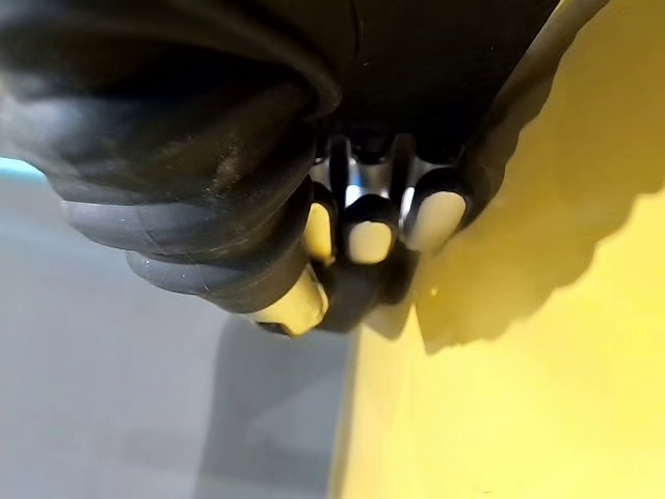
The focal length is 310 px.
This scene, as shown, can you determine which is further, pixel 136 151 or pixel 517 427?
pixel 517 427

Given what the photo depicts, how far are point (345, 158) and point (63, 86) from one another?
73 mm

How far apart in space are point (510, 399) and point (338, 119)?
87 mm

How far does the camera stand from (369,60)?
0.217 feet

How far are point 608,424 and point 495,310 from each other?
0.038m

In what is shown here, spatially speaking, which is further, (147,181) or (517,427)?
(517,427)

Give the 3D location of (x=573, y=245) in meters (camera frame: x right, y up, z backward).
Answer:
(0.054, 0.004, -0.068)

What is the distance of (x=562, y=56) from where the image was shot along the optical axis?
0.257 feet

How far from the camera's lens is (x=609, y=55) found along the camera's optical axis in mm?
65

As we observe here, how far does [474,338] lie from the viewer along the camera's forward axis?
0.318 feet

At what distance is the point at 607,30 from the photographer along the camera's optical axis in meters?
0.066

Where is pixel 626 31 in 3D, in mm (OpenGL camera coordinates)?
(62, 47, -62)

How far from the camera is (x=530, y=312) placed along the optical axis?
7.7cm

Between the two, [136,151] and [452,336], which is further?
[452,336]

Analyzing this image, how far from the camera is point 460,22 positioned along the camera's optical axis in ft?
0.201

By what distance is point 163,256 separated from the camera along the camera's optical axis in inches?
2.66

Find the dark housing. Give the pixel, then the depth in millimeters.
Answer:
(457, 61), 69 millimeters

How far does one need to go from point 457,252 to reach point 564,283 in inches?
1.75
